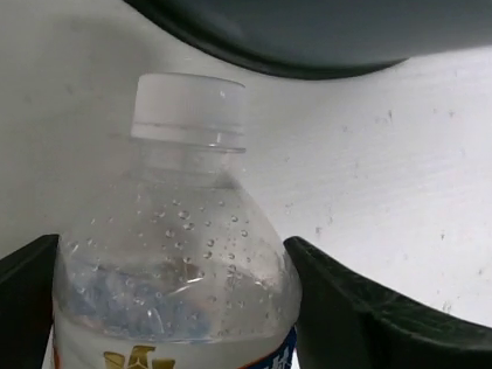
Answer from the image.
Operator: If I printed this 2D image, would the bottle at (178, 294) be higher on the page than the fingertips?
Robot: No.
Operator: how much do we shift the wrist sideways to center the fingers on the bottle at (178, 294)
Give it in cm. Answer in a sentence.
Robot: The arm's lateral step to align the jaws with the bottle at (178, 294) is 0.4 centimeters to the right.
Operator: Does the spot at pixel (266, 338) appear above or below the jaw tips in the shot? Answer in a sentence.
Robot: In the shot, the spot at pixel (266, 338) is below the jaw tips.
